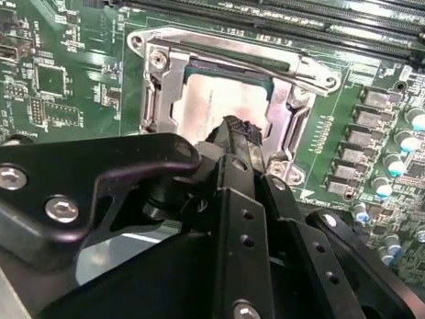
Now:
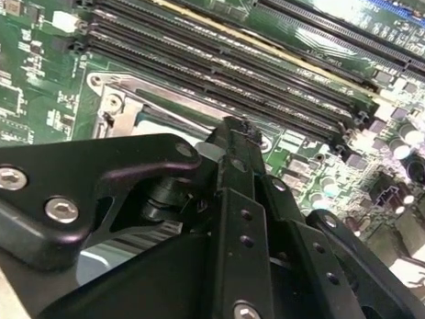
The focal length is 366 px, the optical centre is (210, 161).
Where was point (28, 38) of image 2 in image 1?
[64, 8]
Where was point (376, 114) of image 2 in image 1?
out of view
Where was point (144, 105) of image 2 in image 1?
[191, 57]
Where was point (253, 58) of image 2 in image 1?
out of view
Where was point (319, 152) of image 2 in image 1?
[400, 79]
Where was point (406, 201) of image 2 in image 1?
out of view
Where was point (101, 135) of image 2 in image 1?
[150, 102]
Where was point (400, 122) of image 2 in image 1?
out of view
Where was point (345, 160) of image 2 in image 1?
out of view
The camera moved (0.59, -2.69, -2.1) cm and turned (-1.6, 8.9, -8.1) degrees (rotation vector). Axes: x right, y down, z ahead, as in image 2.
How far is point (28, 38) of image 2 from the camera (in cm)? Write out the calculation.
In image 1: (64, 8)
Lens distortion: small
Corrected for the turn = (64, 8) rotated by (1.6, -8.9, 8.1) degrees = (18, -41)
Disparity in y = -41 - 38 = -79 px
Pixels from centre = -41 - 161 = -202 px
Depth = (focal length * move down - pixels from centre * move ahead) / disparity = (366 * (-2.69) - (-202) * (-2.1)) / (-79) = (-984.54 - 424.2) / (-79) = -1408.74 / (-79) = 17.8 cm
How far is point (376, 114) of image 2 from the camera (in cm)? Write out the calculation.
In image 1: out of view, so can't triangulate
Depth: about 17.0 cm
